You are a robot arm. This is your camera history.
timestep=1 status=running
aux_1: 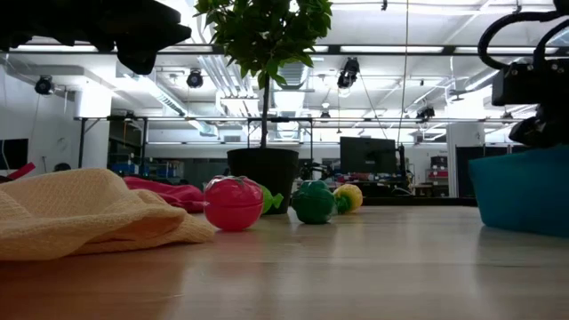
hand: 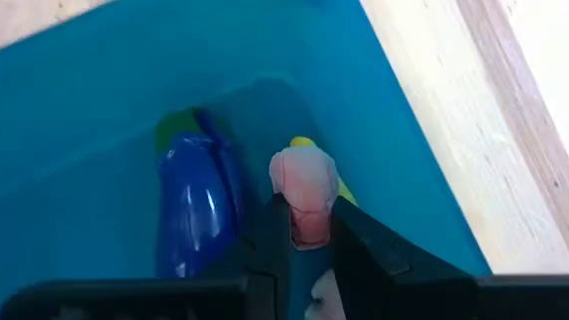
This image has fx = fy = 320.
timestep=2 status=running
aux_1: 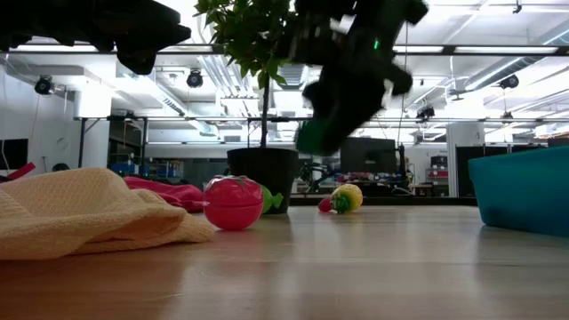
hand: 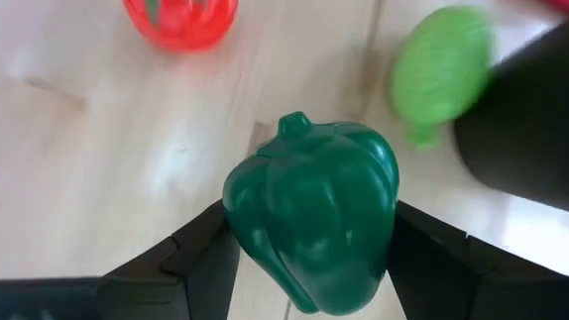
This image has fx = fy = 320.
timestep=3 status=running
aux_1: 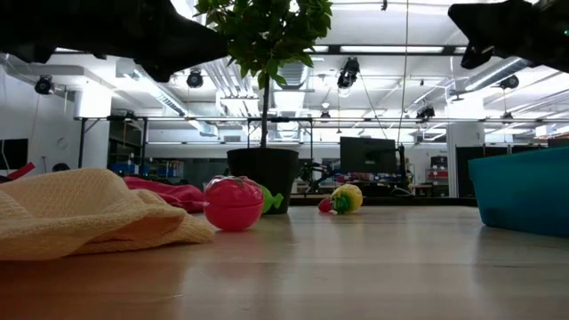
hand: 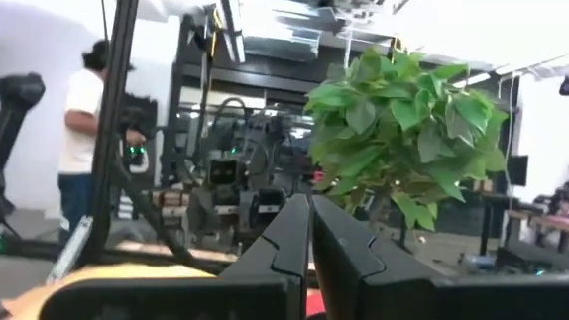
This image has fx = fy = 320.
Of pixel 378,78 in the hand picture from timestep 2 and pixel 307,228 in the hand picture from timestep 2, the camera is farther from pixel 378,78 in the hand picture from timestep 2.
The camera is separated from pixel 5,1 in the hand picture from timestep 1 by 142mm.
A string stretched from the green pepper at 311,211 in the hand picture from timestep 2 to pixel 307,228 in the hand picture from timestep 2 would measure 4mm.
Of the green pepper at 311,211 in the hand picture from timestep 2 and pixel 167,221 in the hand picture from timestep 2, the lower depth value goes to the green pepper at 311,211 in the hand picture from timestep 2.
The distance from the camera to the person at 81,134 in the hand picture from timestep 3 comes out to 1742mm.
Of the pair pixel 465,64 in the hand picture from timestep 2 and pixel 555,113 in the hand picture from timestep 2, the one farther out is pixel 465,64 in the hand picture from timestep 2.
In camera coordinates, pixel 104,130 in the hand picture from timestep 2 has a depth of 174mm.
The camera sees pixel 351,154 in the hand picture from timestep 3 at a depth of 312mm.
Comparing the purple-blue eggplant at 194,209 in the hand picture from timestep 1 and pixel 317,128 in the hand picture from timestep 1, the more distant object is pixel 317,128 in the hand picture from timestep 1.
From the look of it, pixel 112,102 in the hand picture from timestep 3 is 729mm from the camera.
